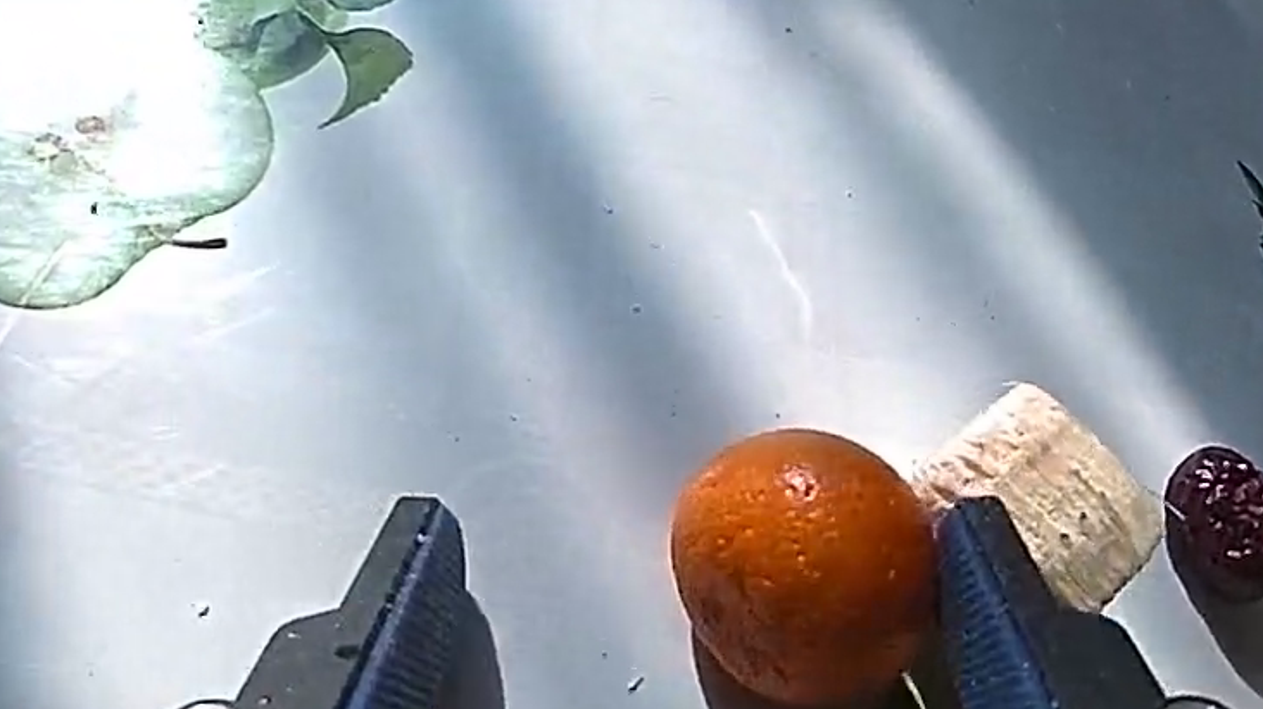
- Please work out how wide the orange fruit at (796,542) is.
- about 3.0 cm
